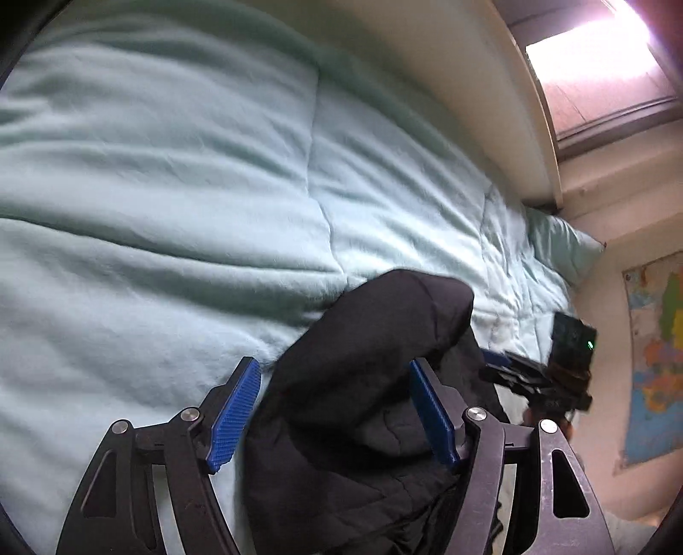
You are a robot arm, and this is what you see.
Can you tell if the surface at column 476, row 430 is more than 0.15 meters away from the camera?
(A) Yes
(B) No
(B)
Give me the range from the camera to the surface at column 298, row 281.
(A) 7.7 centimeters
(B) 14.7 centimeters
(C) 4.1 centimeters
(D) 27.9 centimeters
(B)
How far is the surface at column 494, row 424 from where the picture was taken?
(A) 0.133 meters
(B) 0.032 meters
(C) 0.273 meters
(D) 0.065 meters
(D)
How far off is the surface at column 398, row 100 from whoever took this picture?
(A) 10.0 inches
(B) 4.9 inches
(A)
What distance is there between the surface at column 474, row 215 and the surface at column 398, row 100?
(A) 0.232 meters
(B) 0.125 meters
(A)
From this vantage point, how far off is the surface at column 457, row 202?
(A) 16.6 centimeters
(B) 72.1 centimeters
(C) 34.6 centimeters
(C)
